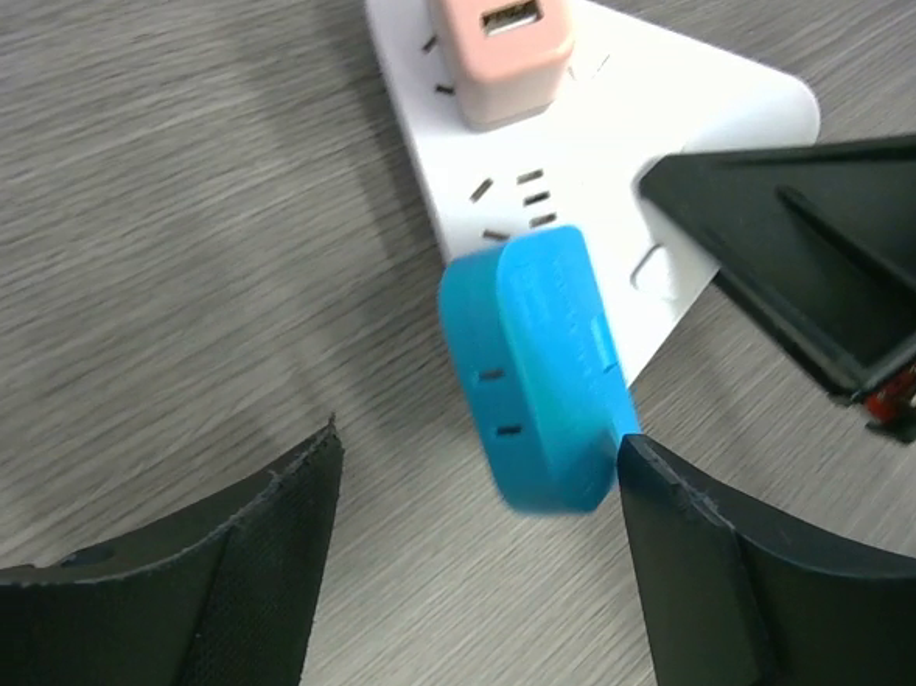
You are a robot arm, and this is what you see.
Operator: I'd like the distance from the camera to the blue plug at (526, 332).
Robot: 133 millimeters
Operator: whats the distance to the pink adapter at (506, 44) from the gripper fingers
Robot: 90 millimeters
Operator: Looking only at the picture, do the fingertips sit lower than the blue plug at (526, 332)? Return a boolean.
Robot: true
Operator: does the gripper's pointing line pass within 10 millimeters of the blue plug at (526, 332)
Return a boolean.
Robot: false
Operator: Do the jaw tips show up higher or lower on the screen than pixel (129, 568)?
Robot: higher
